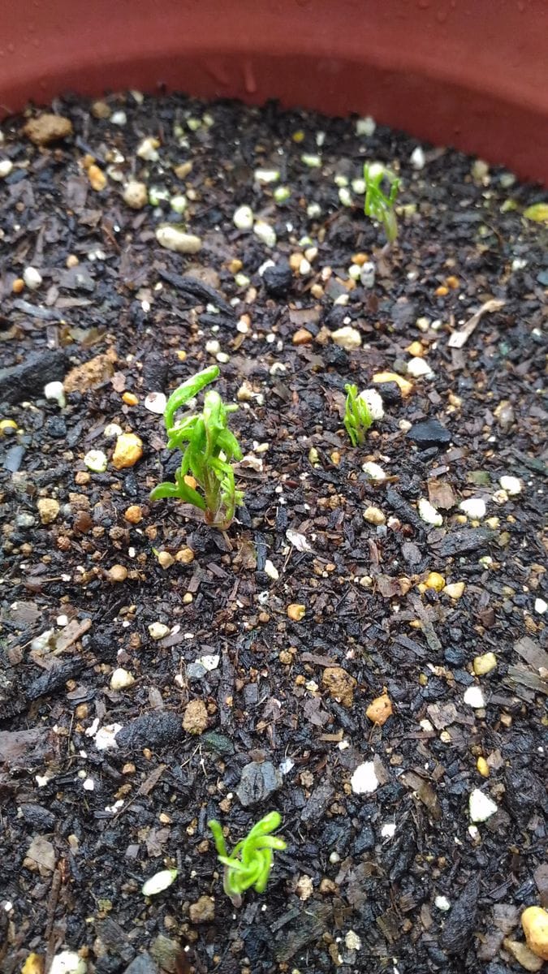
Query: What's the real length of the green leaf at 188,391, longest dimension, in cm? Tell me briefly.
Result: Probably 1.9 centimeters.
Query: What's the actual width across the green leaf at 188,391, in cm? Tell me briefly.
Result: Around 0.5 centimeters across.
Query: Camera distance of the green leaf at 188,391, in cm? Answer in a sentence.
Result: I'd say 27.4 centimeters.
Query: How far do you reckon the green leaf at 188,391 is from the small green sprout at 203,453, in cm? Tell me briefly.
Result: Roughly 2.0 centimeters.
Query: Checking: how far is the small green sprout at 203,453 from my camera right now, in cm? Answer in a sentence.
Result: It's 28.5 centimeters away.
